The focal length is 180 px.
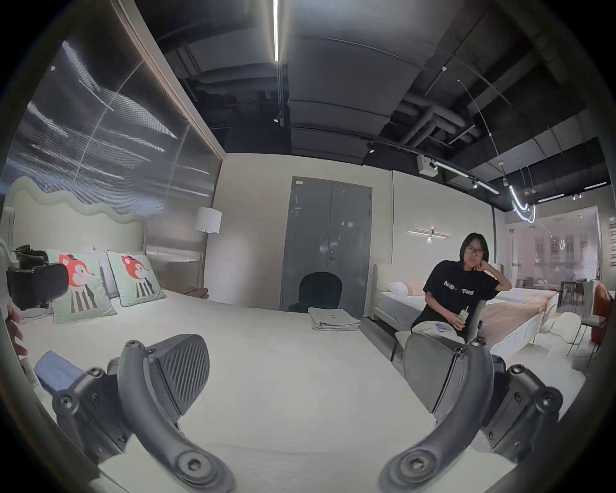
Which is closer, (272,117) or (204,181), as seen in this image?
(204,181)

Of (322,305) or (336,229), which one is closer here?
(322,305)

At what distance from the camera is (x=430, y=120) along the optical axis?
2278 millimetres

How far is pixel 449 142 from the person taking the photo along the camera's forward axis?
8.677 feet

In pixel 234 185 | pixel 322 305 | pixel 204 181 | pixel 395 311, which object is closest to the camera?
pixel 322 305

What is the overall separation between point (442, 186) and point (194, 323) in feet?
15.199

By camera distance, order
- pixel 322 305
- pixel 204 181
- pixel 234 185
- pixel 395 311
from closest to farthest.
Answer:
pixel 322 305
pixel 395 311
pixel 204 181
pixel 234 185

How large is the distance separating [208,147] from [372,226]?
10.045 ft

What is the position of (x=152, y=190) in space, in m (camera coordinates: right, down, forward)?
(-1.641, -0.598, 1.401)

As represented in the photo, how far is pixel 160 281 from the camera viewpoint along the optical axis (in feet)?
5.425

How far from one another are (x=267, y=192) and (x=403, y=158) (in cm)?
286.5

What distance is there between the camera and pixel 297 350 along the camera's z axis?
2.429 feet

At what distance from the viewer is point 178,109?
1.406 metres

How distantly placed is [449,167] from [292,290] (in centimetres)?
345.5

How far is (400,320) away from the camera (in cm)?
197.0

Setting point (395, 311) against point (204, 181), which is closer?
point (395, 311)

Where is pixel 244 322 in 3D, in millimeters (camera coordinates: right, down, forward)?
(-379, 448, 1000)

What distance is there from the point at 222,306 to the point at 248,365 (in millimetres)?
770

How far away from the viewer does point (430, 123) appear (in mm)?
2309

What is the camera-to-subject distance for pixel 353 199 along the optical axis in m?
3.053

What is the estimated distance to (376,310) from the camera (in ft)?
8.749

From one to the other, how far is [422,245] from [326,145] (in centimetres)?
249.6

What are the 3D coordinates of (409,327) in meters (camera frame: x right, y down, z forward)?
(1.156, 0.912, 1.751)
